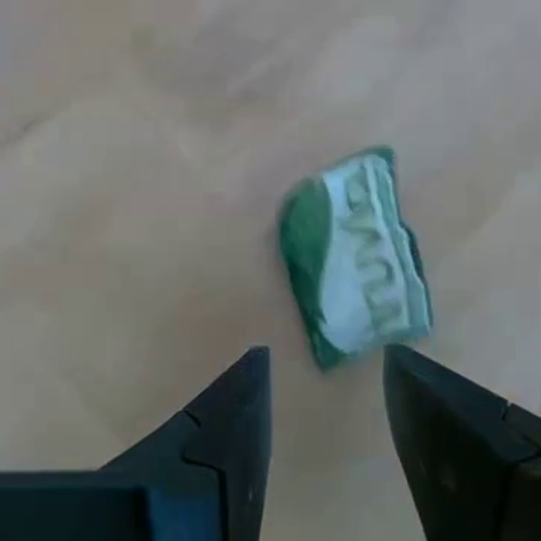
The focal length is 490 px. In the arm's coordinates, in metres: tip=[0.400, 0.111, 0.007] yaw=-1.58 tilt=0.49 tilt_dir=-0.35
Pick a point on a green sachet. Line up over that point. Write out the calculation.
Green sachet: pixel (350, 253)
Spot straight below the gripper: (318, 359)
Gap right in the picture ~ 0.006 m
Gap up in the picture ~ 0.024 m
Picture right, in the arm's axes = (cos(yaw), sin(yaw)) = (cos(-1.58), sin(-1.58)) = (-0.009, -1.000)
Picture up, in the arm's axes = (-sin(yaw), cos(yaw)) = (1.000, -0.009)
Move = gap right * picture right + gap up * picture up = 0.006 * (-0.009, -1.000) + 0.024 * (1.000, -0.009) = (0.024, -0.006) m
Goal = tip + move = (0.400, 0.111) + (0.024, -0.006) = (0.424, 0.105) m
Distance to move = sqrt(0.024**2 + (-0.006)**2) = 0.025 m
Lined up already (within 0.02 m)? 0.025 >= 0.02, so no
